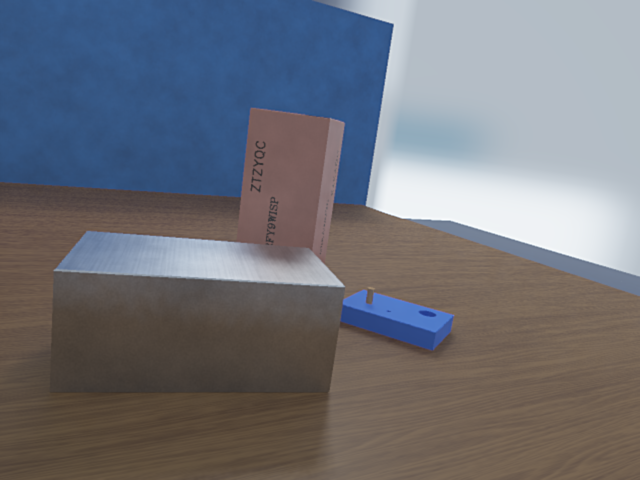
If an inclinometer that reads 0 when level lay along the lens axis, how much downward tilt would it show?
11°

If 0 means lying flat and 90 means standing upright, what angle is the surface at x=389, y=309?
0°

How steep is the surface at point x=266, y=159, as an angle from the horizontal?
90°

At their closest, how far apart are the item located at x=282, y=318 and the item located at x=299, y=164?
5 centimeters

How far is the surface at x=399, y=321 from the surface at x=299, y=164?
17 centimeters

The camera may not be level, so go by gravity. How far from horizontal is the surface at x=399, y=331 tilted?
90°

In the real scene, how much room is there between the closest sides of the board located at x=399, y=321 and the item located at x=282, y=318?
5 centimeters

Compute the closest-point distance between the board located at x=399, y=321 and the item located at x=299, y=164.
3 centimeters

